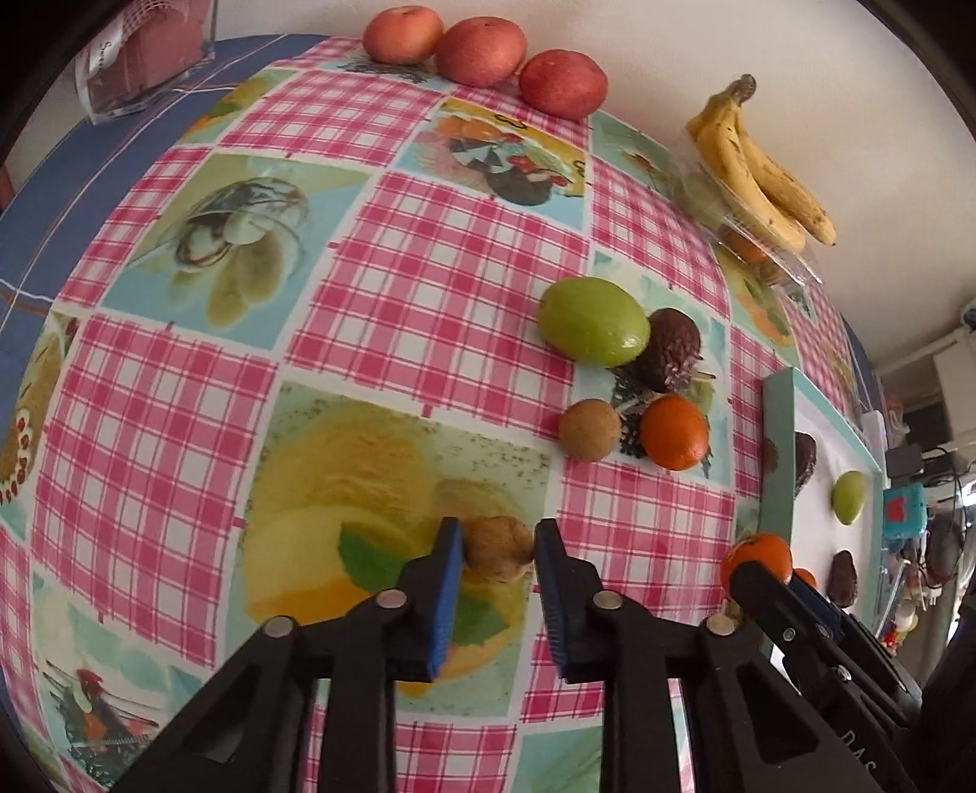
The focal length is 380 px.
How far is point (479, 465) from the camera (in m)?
0.14
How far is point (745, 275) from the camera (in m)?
0.26
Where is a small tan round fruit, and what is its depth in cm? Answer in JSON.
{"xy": [498, 546], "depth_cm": 11.8}
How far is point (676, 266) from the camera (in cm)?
21.7
